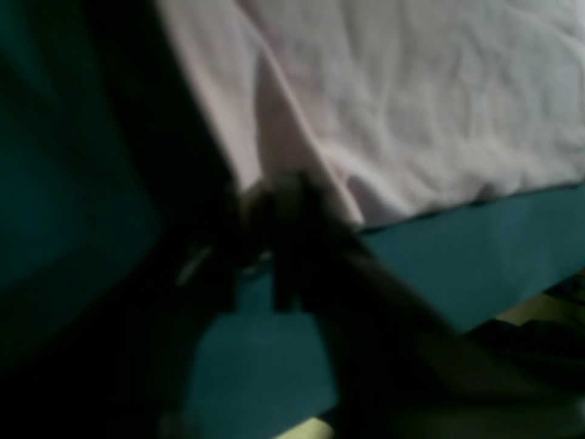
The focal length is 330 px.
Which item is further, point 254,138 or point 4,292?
point 254,138

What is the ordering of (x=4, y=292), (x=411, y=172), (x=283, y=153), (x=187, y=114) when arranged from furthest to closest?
1. (x=411, y=172)
2. (x=283, y=153)
3. (x=187, y=114)
4. (x=4, y=292)

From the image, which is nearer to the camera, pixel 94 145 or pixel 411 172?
pixel 94 145

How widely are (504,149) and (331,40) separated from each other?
13.0cm

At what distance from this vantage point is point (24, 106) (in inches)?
3.15

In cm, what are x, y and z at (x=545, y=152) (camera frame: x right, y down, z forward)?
(16.2, -4.3, 22.4)

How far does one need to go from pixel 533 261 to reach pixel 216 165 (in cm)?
23.5

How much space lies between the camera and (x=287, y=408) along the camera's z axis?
13.1 cm

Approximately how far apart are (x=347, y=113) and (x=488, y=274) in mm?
140

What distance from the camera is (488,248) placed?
8.11 inches

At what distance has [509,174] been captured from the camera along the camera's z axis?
20.1 cm

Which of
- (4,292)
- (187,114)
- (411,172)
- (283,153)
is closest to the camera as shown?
(4,292)

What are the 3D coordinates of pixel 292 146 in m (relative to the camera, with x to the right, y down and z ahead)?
(0.000, -0.027, 0.123)

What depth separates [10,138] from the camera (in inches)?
3.08

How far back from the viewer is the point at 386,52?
14.8cm

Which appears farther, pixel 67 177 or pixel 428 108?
pixel 428 108

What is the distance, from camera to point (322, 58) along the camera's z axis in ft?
0.42

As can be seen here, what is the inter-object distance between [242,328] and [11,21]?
11.2 centimetres

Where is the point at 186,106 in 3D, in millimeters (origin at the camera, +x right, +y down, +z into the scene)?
(-33, -35, 99)

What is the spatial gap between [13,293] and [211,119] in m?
0.07

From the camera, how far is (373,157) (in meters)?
0.15

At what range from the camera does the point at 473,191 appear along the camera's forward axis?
0.604ft

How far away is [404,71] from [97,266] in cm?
14.9
